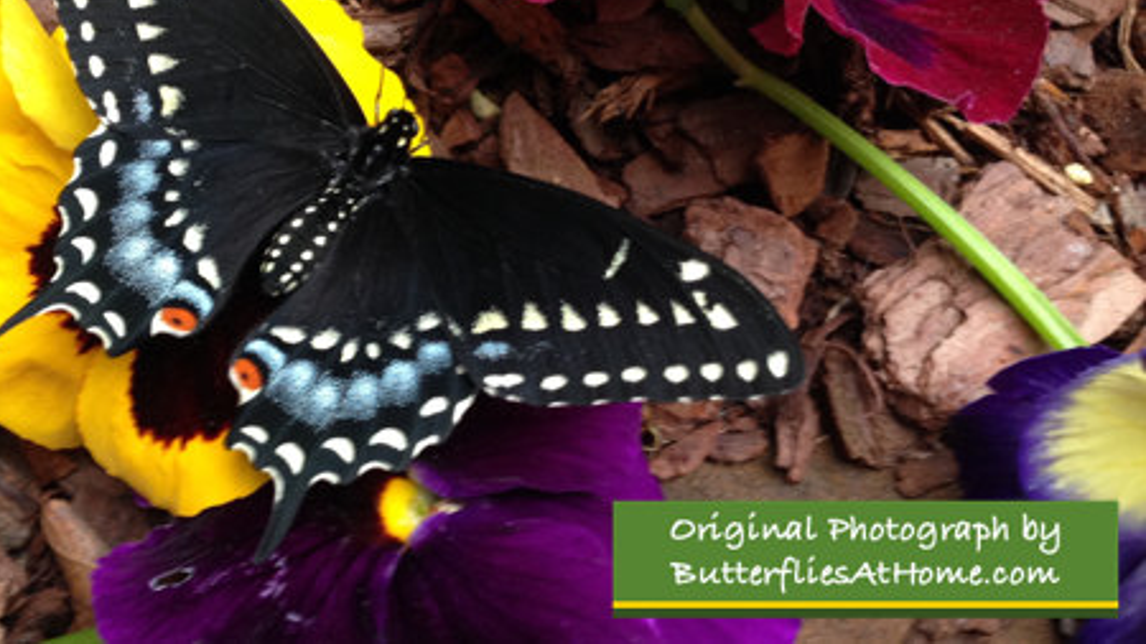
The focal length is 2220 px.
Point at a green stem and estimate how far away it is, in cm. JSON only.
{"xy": [902, 189], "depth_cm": 22.4}
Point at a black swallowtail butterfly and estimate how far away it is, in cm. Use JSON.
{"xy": [337, 222], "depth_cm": 20.4}
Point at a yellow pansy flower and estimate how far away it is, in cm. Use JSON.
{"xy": [3, 230], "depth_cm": 20.9}
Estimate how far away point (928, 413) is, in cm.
22.1
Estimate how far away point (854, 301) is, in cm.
22.8
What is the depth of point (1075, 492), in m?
0.21
